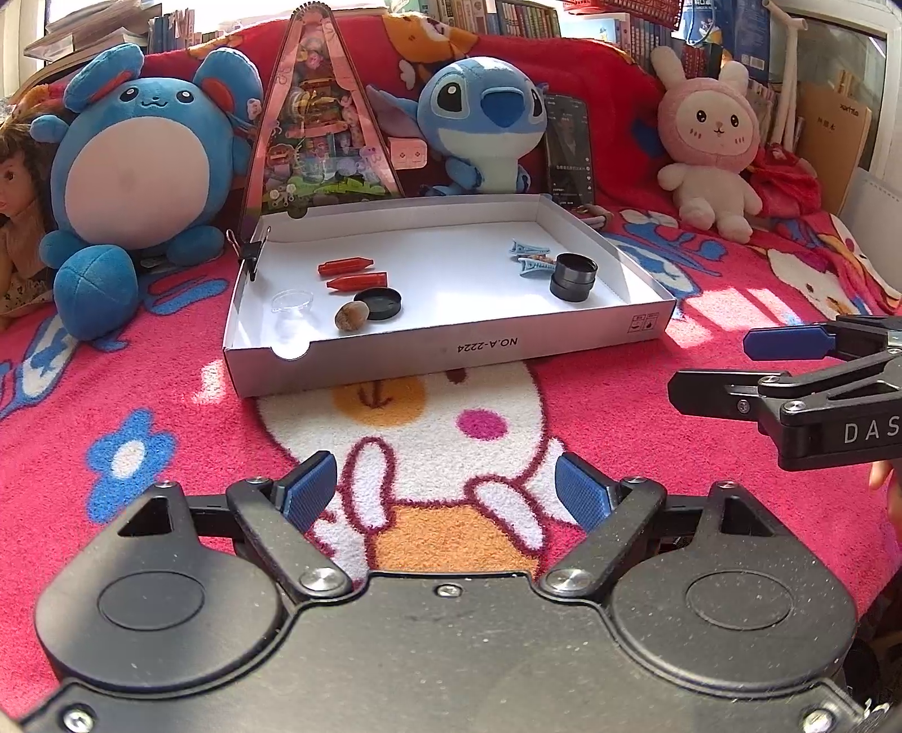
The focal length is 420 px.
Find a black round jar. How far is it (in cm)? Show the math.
Location: (573, 278)
Endpoints: (553, 272), (594, 284)
Span in the image = sqrt((594 - 553)^2 + (284 - 272)^2) = 43 px
Real span ≈ 3.4 cm
Depth = focal length * real span / span in the image = 420 * 3.4 / 43 = 33.2 cm
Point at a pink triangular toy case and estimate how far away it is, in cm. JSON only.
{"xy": [322, 118], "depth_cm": 35.8}
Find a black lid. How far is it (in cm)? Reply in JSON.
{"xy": [377, 296], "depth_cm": 30.3}
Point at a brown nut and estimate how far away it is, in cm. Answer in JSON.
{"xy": [352, 314], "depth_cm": 26.5}
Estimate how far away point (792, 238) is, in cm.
49.4
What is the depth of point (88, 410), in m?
0.20
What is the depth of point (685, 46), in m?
0.49
